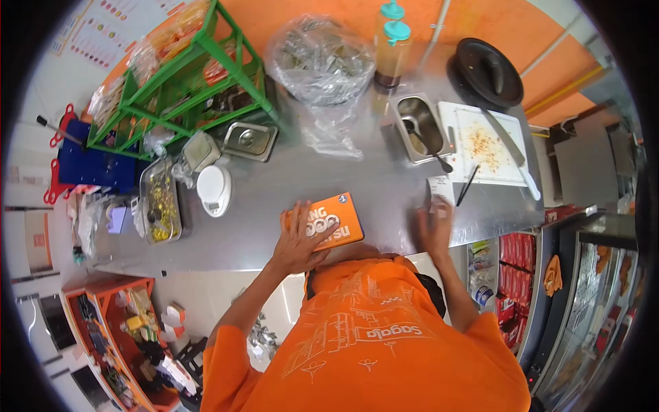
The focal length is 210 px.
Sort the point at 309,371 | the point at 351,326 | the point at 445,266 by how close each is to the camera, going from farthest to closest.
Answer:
1. the point at 445,266
2. the point at 351,326
3. the point at 309,371

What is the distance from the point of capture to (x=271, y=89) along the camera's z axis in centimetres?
60.9

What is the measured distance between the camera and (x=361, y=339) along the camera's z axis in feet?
0.753

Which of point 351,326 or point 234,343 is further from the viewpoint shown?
point 234,343

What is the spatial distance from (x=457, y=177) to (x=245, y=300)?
1.998 feet

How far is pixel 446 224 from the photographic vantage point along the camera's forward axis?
43.7cm

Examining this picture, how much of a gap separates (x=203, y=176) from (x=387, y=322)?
0.604m

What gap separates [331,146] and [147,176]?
0.732m

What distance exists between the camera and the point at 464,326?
1.195ft

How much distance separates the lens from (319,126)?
499mm

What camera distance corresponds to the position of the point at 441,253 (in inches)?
16.90

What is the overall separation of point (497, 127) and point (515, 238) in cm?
54.1

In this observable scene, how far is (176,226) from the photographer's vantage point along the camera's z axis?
58.6 centimetres

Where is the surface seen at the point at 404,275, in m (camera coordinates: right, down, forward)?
(0.153, 0.126, 0.403)

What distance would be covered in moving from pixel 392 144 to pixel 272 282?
50.3 cm

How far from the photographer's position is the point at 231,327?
314 millimetres

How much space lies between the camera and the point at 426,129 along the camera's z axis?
49.5 cm

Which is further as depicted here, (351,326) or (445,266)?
(445,266)

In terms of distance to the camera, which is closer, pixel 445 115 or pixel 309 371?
pixel 309 371

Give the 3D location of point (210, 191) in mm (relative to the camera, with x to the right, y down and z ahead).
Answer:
(-357, -66, 566)

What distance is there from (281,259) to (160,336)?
2.296 m

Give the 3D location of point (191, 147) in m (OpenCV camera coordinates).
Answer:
(-0.430, -0.205, 0.538)

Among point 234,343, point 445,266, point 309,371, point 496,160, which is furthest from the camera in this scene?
point 496,160
